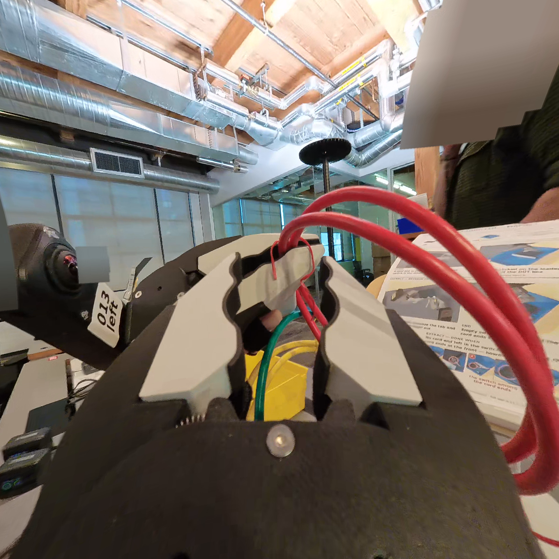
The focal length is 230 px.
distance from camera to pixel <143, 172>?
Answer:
3.91 m
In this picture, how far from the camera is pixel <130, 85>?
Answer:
2.20 m
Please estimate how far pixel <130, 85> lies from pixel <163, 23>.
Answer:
0.67 m
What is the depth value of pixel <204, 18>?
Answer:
2.26 m
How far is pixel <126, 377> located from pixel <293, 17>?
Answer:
3.45 m
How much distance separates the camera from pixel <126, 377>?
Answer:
0.07 m
